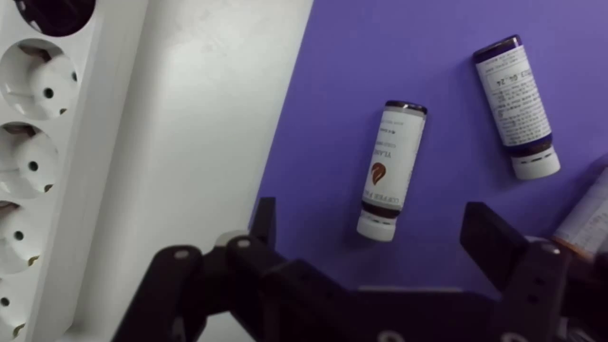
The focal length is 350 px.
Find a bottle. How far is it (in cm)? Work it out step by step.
Location: (404, 115)
Edge pixels: (372, 239), (408, 102)
Apparent size = sqrt((408 - 372)^2 + (239 - 102)^2) = 142 px
Real size: about 7.9 cm
Depth = focal length * real size / apparent size = 350 * 7.9 / 142 = 19.5 cm
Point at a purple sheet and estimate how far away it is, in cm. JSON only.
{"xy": [387, 50], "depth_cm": 20.7}
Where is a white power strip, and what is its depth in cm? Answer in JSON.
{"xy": [64, 72], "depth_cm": 19.0}
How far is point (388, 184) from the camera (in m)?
0.194
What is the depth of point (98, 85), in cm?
18.3
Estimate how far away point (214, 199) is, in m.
0.221
